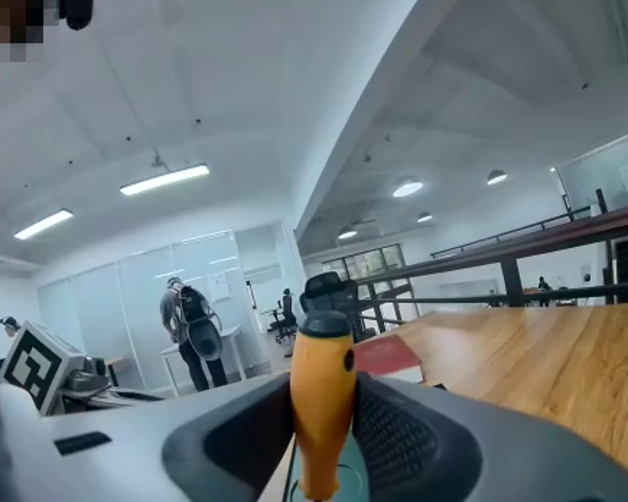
Q: distance between the point at (x=454, y=172) and the person seen at (x=171, y=307)?
[a] 42.3 feet
[b] 22.1 feet
b
Need the closer of the person seen at (x=171, y=307) and the point at (x=254, y=260) to the camera.
[a] the person seen at (x=171, y=307)
[b] the point at (x=254, y=260)
a
the point at (x=454, y=172) further than 10 feet from cam
[a] Yes
[b] No
a
Please tell me the depth of the point at (x=199, y=253) as seen from the camera.
[a] 11.4 feet
[b] 24.8 feet
[c] 36.7 feet
[d] 16.8 feet
a
How much distance separates the camera from the point at (x=230, y=123)?
[a] 9.1 feet
[b] 5.3 feet
a
what depth is the point at (x=273, y=78) at
[a] 14.0 feet
[b] 48.5 feet
[c] 26.0 feet
[d] 7.5 feet
d
Tell me the distance from the viewpoint to the point at (x=246, y=186).
[a] 7.2 feet
[b] 12.5 feet
b
